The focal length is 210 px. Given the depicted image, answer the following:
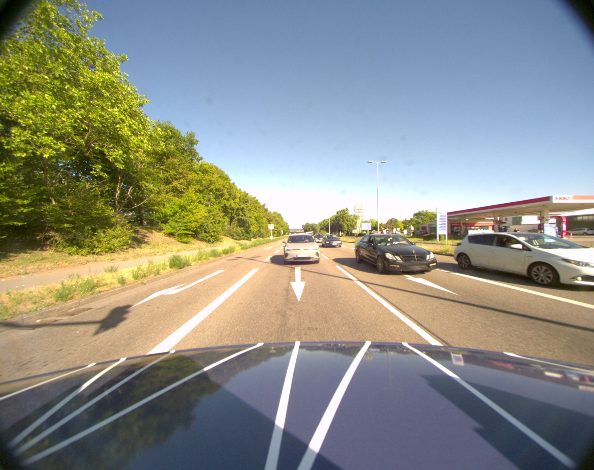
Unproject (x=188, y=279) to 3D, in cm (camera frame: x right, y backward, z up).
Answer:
(-453, -857, -173)

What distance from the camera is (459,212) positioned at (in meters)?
45.1

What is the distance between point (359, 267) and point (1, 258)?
580 inches

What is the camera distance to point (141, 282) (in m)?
7.38

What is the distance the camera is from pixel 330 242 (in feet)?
77.8

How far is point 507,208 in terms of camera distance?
36298mm

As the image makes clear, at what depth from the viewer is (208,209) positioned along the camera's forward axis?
25.0 m

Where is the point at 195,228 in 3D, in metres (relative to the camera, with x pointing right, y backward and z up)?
(-11.07, -22.50, 0.98)

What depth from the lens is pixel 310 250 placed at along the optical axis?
11.1 metres

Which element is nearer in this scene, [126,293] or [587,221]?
[126,293]

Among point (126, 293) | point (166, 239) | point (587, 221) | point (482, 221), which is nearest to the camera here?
point (126, 293)

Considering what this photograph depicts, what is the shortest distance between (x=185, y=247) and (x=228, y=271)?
10.0 metres

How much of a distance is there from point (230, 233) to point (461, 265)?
33017 mm

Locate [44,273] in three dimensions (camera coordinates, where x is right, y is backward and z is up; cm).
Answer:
(-983, -807, -138)

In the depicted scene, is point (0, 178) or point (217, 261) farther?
point (217, 261)

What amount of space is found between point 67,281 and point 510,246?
48.8 ft

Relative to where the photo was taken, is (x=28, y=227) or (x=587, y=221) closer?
(x=28, y=227)

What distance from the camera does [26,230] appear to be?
9685 mm

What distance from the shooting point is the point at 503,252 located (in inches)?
262

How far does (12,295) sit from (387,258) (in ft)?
36.4

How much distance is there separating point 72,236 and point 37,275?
3522mm

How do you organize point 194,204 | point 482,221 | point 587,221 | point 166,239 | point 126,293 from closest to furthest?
point 126,293 < point 166,239 < point 194,204 < point 587,221 < point 482,221

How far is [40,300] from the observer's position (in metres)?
5.07
